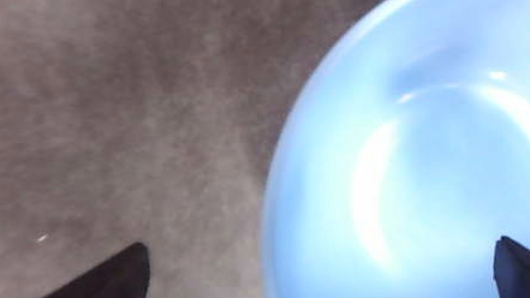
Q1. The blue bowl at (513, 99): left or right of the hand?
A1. right

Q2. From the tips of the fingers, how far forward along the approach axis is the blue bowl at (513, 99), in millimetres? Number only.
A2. 63

